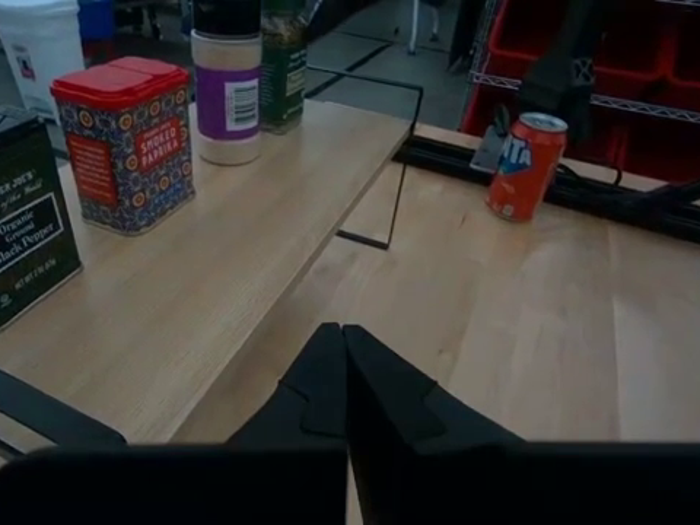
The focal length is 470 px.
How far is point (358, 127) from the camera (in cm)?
43.1
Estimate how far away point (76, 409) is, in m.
0.182
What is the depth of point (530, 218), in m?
0.610
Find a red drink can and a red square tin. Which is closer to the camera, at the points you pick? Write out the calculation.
Red drink can: pixel (534, 146), depth ≈ 54.7 cm
Red square tin: pixel (121, 99), depth ≈ 22.8 cm
Depths: 22.8 < 54.7
Answer: red square tin
